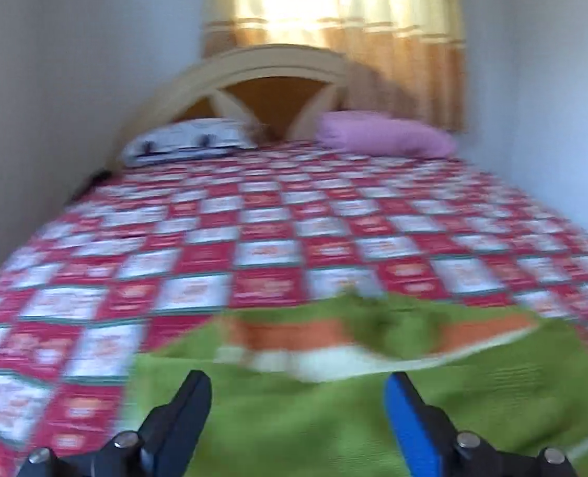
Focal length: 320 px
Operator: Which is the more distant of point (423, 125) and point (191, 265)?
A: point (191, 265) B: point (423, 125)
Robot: B: point (423, 125)
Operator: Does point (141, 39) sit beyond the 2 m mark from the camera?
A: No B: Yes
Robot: A: No
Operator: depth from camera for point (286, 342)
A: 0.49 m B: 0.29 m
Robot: B: 0.29 m
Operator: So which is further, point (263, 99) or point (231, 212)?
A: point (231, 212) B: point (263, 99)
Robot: B: point (263, 99)
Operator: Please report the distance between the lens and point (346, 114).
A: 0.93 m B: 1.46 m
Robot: B: 1.46 m
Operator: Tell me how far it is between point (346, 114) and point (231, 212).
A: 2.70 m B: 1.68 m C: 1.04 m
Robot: C: 1.04 m
